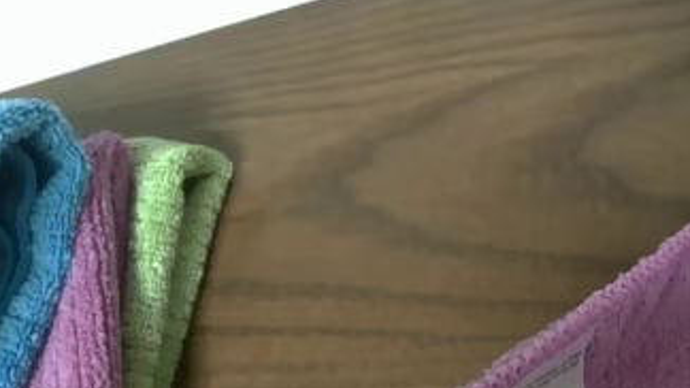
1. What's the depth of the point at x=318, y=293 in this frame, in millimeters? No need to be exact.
236
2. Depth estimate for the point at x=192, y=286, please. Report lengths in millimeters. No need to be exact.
252
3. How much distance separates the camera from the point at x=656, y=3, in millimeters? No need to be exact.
236
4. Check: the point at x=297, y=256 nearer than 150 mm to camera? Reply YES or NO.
NO
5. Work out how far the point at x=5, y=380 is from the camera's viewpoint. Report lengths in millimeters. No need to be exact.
204
